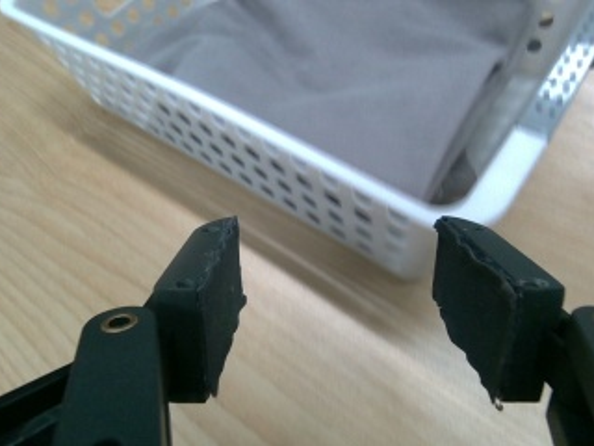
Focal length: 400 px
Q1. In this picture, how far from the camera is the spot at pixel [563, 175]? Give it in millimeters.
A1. Somewhere near 197mm.

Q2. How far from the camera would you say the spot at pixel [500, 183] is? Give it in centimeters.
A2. The spot at pixel [500, 183] sits about 12.8cm away.

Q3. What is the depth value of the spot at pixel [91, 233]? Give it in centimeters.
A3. Depth: 22.5cm.

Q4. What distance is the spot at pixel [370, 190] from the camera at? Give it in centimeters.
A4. I'd say 13.2cm.

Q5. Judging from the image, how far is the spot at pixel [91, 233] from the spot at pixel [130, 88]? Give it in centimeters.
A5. Roughly 8.4cm in a straight line.

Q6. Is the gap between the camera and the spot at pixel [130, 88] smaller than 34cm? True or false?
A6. true

